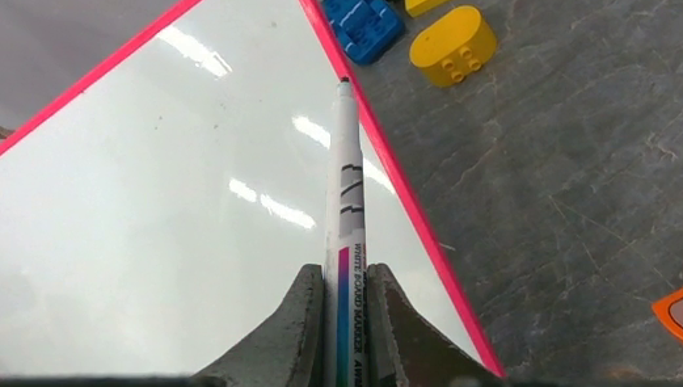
Q: Of point (502, 184) and point (206, 238), which sits deeper in the scene?
A: Point (502, 184)
Q: Tell me how far into the scene point (100, 289) sits, measured from the camera. Measure in mm.
A: 349 mm
Q: I need to know: is point (636, 377) nearer the camera than point (54, 257) is? Write 1 for yes and 0 for no.
A: 1
Q: Work out how far point (518, 245) is from the camera's viewpoint. Measure in mm.
A: 373 mm
Q: Guess how far point (531, 144) is from the lens. Measure in mm.
A: 397 mm
Q: Can you measure point (531, 144) to point (636, 377) in mm?
A: 167 mm
